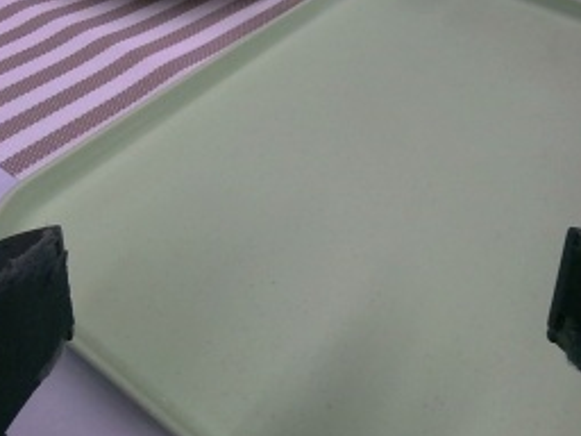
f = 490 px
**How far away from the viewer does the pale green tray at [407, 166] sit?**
It's roughly 23.5cm from the lens.

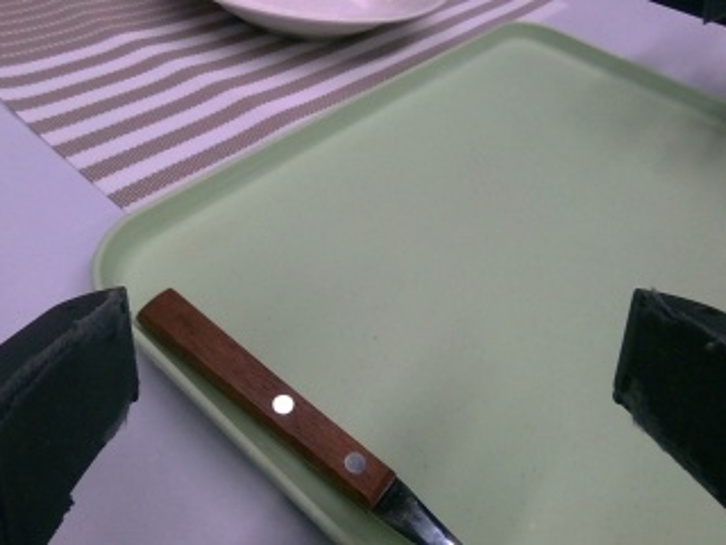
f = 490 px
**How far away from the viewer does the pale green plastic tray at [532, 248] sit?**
It's roughly 23.3cm from the lens.

